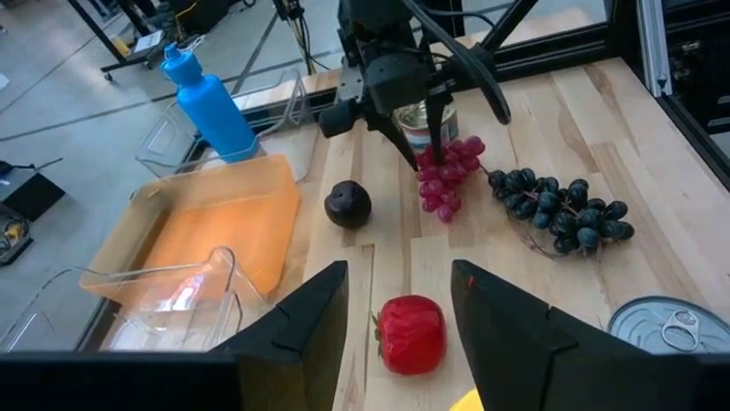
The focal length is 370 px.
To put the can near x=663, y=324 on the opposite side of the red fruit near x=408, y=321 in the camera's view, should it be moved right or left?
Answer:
Left
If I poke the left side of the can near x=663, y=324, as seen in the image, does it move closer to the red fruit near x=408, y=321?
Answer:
No
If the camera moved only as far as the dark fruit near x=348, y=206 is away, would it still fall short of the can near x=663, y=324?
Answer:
No
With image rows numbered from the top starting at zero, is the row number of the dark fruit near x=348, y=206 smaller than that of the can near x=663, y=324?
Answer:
Yes
